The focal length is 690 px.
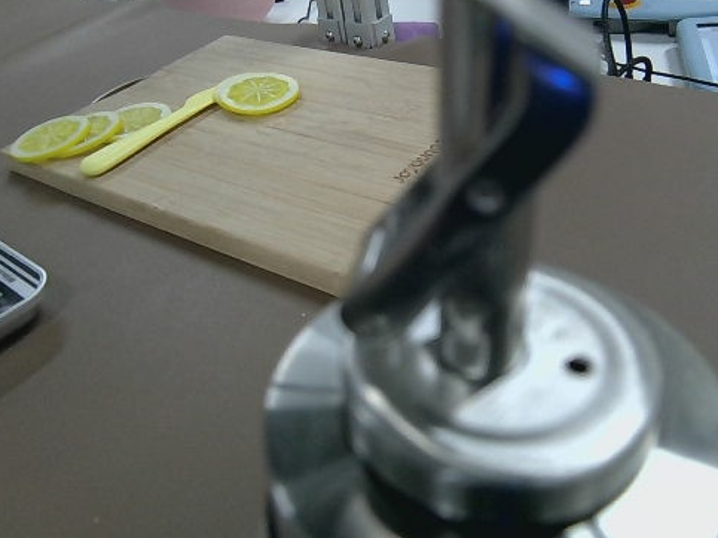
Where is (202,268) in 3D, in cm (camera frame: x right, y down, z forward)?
(-8.8, -0.1, 39.4)

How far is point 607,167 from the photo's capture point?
41.1 centimetres

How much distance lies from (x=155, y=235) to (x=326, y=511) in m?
0.321

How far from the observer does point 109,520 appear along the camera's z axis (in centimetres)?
27.4

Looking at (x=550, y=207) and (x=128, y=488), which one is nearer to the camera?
(x=128, y=488)

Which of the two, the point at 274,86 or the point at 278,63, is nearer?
the point at 274,86

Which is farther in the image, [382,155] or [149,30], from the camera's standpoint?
[149,30]

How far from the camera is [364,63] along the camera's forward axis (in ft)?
1.809

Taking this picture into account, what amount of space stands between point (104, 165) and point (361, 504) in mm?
386

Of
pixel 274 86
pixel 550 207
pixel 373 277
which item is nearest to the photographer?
pixel 373 277

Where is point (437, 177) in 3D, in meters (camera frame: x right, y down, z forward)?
(0.014, -0.016, 0.118)

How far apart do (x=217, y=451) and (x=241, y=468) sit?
0.050 feet

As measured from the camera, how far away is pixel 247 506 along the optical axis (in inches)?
10.60

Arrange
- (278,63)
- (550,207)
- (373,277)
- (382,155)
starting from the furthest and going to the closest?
(278,63) > (382,155) > (550,207) > (373,277)

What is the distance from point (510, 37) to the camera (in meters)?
0.103

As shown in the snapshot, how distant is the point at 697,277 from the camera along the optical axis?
12.80 inches

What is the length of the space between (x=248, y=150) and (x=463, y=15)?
0.371 m

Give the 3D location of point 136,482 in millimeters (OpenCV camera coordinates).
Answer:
(-89, 86, 287)

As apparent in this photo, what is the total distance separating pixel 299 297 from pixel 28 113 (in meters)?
0.396

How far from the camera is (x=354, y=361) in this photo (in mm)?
146

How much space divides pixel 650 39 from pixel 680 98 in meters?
0.373

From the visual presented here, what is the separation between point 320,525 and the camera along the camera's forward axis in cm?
13.6

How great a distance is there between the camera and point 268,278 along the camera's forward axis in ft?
1.238
